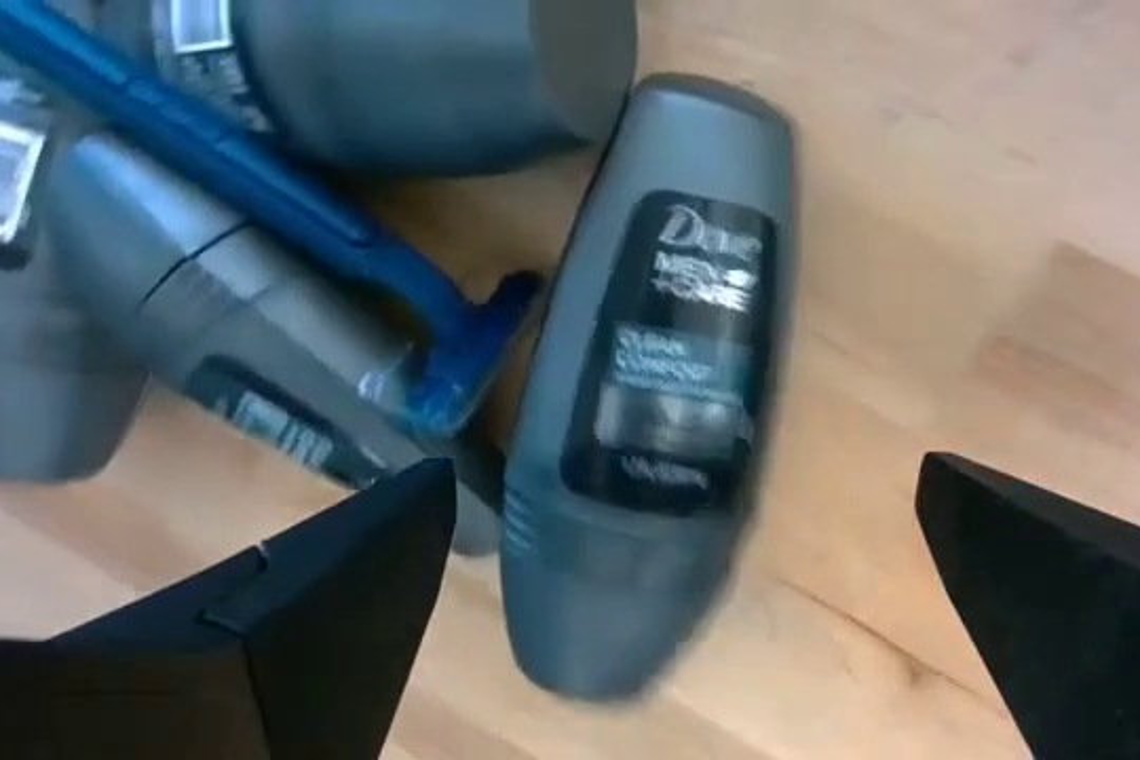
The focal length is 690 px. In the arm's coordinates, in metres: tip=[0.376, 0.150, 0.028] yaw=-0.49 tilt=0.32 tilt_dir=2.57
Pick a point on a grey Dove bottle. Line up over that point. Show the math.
Grey Dove bottle: at (653, 381)
Spot straight below the gripper: (711, 483)
Gap right in the picture ≈ -0.010 m
Gap up in the picture ≈ 0.016 m
Picture right, in the arm's axes = (cos(yaw), sin(yaw)) = (cos(-0.49), sin(-0.49)) = (0.882, -0.471)
Picture up, in the arm's axes = (-sin(yaw), cos(yaw)) = (0.471, 0.882)
Move = gap right · picture right + gap up · picture up = -0.010 · (0.882, -0.471) + 0.016 · (0.471, 0.882) = (-0.001, 0.019) m
New position = tip + move = (0.376, 0.150) + (-0.001, 0.019) = (0.375, 0.169) m
Distance to move = √((-0.001)² + 0.019²) = 0.019 m
Lined up to begin with (within 0.02 m)? 0.019 < 0.02, so yes
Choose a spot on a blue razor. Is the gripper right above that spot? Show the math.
Blue razor: at (283, 191)
Spot straight below the gripper: (711, 483)
Gap right in the picture ≈ -0.077 m
Gap up in the picture ≈ 0.045 m
Picture right, in the arm's axes = (cos(yaw), sin(yaw)) = (cos(-0.49), sin(-0.49)) = (0.882, -0.471)
Picture up, in the arm's axes = (-sin(yaw), cos(yaw)) = (0.471, 0.882)
Move = gap right · picture right + gap up · picture up = -0.077 · (0.882, -0.471) + 0.045 · (0.471, 0.882) = (-0.047, 0.076) m
New position = tip + move = (0.376, 0.150) + (-0.047, 0.076) = (0.329, 0.226) m
Distance to move = √((-0.047)² + 0.076²) = 0.089 m
Lined up (within 0.02 m)? 0.089 ≥ 0.02, so no
